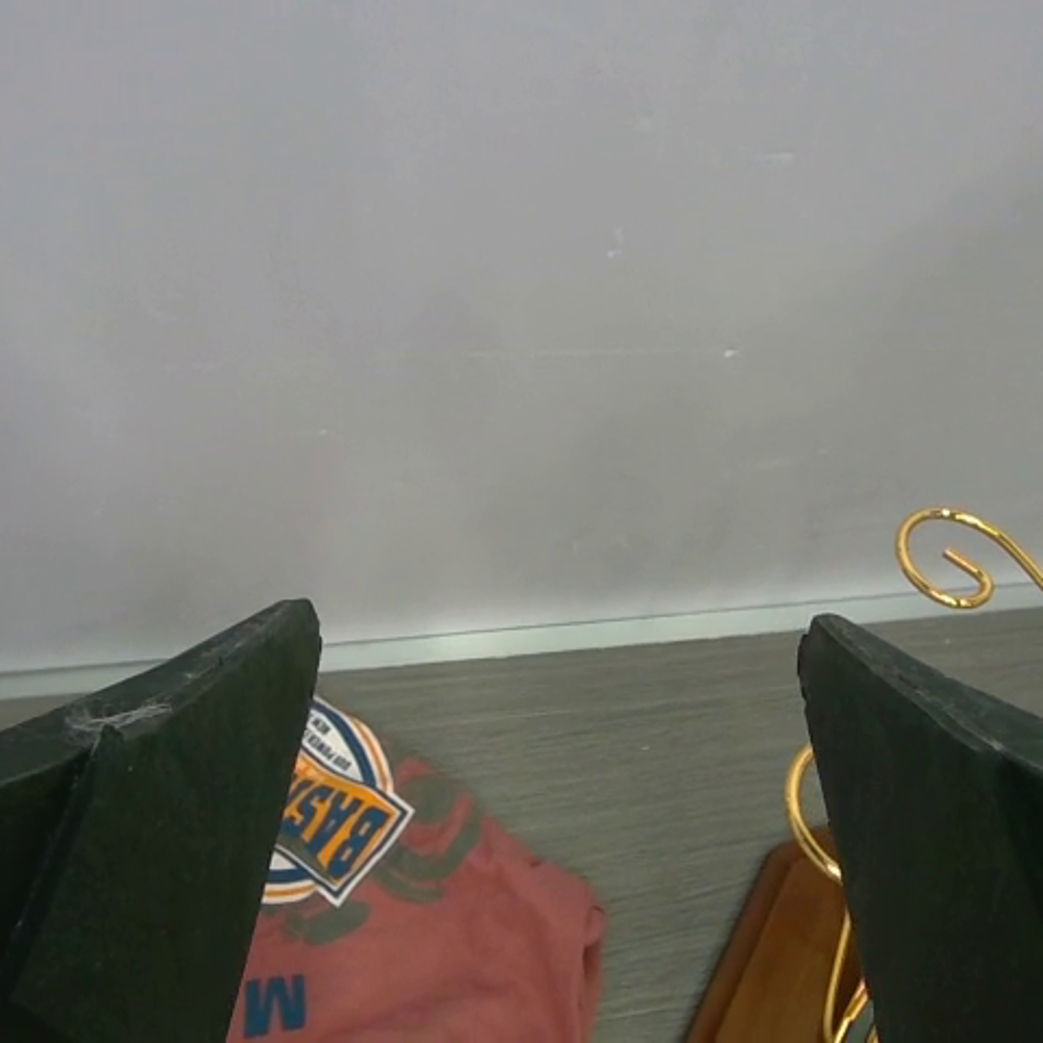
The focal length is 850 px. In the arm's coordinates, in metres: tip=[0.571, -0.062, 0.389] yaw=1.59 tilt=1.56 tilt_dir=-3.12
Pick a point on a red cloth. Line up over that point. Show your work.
Red cloth: pixel (411, 922)
Where the gripper would land: (469, 995)
Error right in the image: about -0.032 m
Error up in the image: about 0.035 m
Image right, in the arm's axes = (cos(yaw), sin(yaw)) = (cos(1.59), sin(1.59)) = (-0.019, 1.000)
Image up, in the arm's axes = (-sin(yaw), cos(yaw)) = (-1.000, -0.019)
Move = error right * image right + error up * image up = -0.032 * (-0.019, 1.000) + 0.035 * (-1.000, -0.019) = (-0.034, -0.033) m
Goal = tip + move = (0.571, -0.062) + (-0.034, -0.033) = (0.537, -0.095) m
Distance to move = sqrt((-0.034)^2 + (-0.033)^2) = 0.047 m
Lined up before moving (within 0.02 m)? 0.047 >= 0.02, so no
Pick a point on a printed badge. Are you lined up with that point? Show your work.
Printed badge: pixel (344, 813)
Where the gripper would land: (469, 995)
Error right in the image: about -0.074 m
Error up in the image: about 0.087 m
Image right, in the arm's axes = (cos(yaw), sin(yaw)) = (cos(1.59), sin(1.59)) = (-0.019, 1.000)
Image up, in the arm's axes = (-sin(yaw), cos(yaw)) = (-1.000, -0.019)
Move = error right * image right + error up * image up = -0.074 * (-0.019, 1.000) + 0.087 * (-1.000, -0.019) = (-0.086, -0.076) m
Goal = tip + move = (0.571, -0.062) + (-0.086, -0.076) = (0.485, -0.138) m
Distance to move = sqrt((-0.086)^2 + (-0.076)^2) = 0.115 m
Lined up (within 0.02 m)? 0.115 >= 0.02, so no
